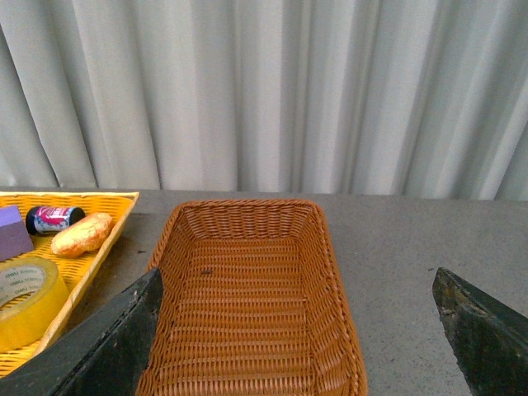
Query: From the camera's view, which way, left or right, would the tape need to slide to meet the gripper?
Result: Right.
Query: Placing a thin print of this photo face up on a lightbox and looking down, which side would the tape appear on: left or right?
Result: Left.
